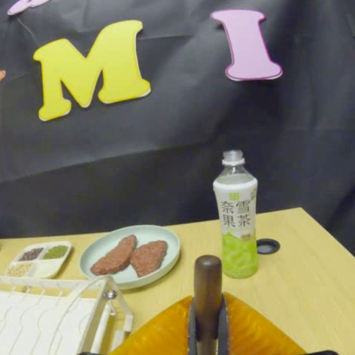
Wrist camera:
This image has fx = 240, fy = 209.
required jaw opening for the capped drink bottle @ (236, 227): 4.7 cm
the spoon @ (207, 300) camera distance: 10.9 cm
the small white divided dish @ (41, 259) vs the capped drink bottle @ (236, 227) closest: the capped drink bottle
